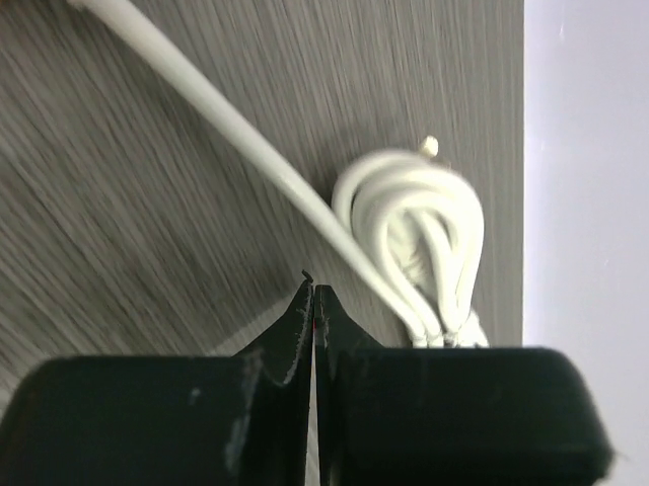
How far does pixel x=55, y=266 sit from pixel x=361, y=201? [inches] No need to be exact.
4
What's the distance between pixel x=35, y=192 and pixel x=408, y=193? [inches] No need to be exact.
4
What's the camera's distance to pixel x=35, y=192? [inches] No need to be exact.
4
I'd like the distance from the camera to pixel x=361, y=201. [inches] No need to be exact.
6
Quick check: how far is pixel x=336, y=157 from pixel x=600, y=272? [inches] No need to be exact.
9
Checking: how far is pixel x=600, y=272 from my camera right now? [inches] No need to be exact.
11
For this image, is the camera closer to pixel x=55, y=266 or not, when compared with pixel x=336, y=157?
yes
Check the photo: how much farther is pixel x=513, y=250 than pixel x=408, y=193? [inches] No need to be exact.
6
